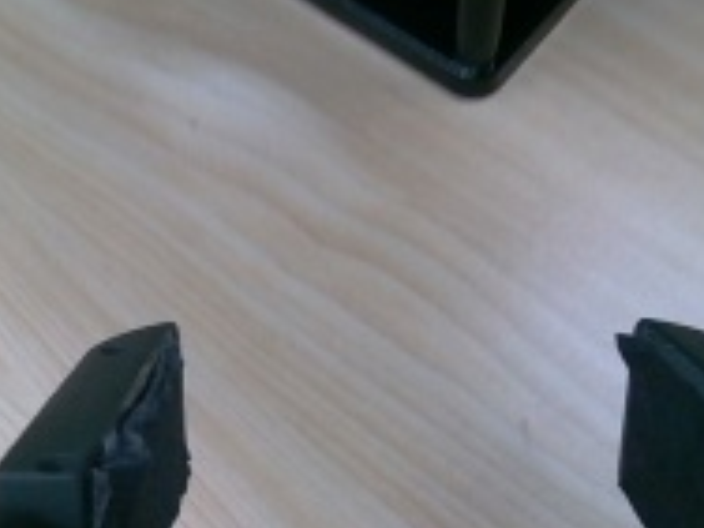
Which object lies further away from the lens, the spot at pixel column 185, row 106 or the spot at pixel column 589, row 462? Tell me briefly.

The spot at pixel column 185, row 106 is further.

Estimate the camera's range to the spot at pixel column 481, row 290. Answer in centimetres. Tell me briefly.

Close to 27.7 centimeters.

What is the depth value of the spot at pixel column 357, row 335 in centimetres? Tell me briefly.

The spot at pixel column 357, row 335 sits about 27.5 centimeters away.

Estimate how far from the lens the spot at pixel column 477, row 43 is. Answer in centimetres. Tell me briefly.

Depth: 29.2 centimeters.

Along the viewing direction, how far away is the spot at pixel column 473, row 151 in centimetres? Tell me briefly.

29.9 centimeters or so.

